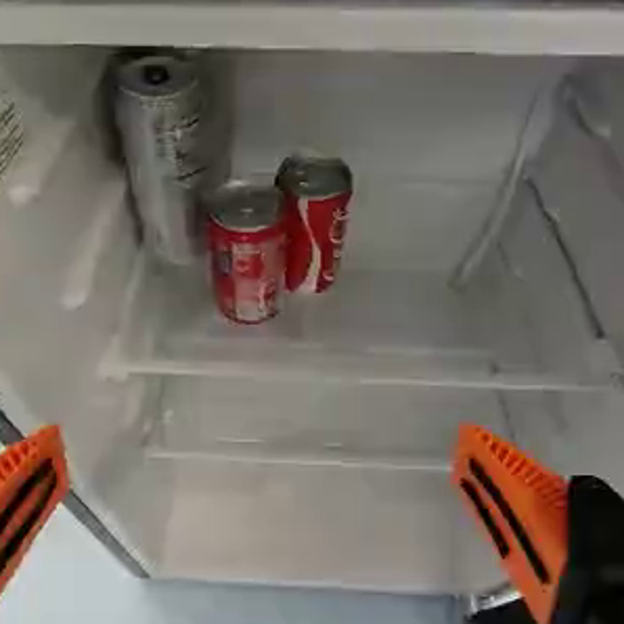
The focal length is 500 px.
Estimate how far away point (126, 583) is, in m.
0.65
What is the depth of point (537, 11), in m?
0.19
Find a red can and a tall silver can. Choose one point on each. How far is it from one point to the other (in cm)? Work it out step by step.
Red can: at (313, 181), depth: about 36.4 cm
Tall silver can: at (164, 109), depth: about 34.0 cm
Offset across the image: about 11.2 cm
Depth offset = 36.4 - 34.0 = 2.4 cm
Straight-line distance = sqrt(offset across the image^2 + depth offset^2) = sqrt(11.2^2 + 2.4^2) = 11.5 cm
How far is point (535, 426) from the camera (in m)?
0.49
